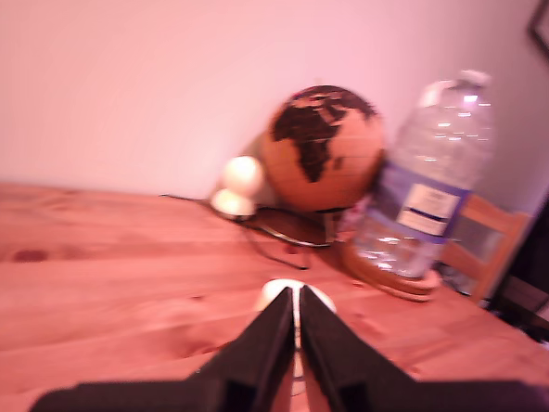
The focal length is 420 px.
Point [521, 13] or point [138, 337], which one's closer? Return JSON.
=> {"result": "point [138, 337]"}
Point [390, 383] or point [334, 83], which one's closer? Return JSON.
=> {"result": "point [390, 383]"}
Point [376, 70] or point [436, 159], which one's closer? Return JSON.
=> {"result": "point [436, 159]"}
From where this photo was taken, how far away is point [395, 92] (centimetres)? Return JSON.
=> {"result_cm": 104.6}
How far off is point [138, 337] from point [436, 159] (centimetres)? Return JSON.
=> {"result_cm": 50.2}
